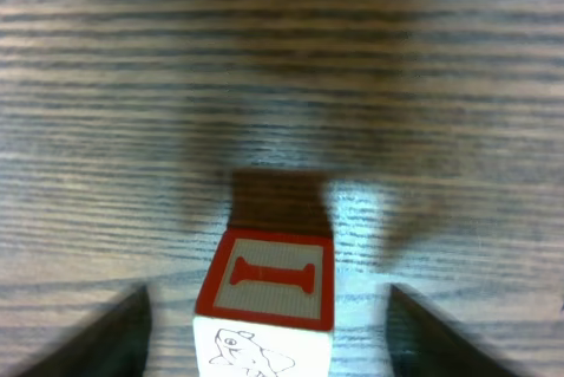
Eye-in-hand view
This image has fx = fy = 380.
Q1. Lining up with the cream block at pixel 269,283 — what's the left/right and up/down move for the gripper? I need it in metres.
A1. right by 0.00 m, then up by 0.01 m

